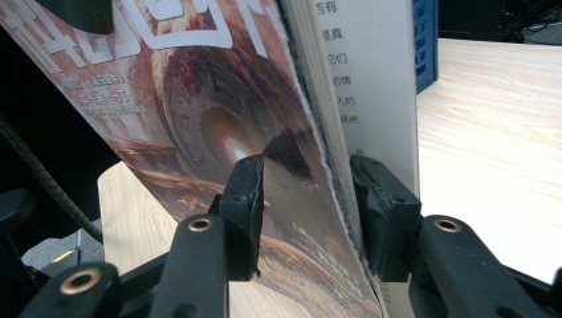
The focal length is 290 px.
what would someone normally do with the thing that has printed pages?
read it
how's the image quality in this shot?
it's a bit soft and grainy, with the table on the right looking quite bright.
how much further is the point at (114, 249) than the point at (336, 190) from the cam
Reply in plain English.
The distance from the camera to the point at (114, 249) exceeds that to the point at (336, 190) by 26.9 cm.
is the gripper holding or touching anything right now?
its black fingers are around the edge of a book or magazine with a reddish-brown cover.
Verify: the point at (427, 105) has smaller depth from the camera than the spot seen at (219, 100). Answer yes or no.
no
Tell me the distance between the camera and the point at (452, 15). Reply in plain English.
The distance from the camera to the point at (452, 15) is 157.1 cm.
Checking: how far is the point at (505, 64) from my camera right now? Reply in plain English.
The image puts the point at (505, 64) at a depth of 37.2 cm.
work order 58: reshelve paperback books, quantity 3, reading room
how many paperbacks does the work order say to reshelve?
3 paperbacks
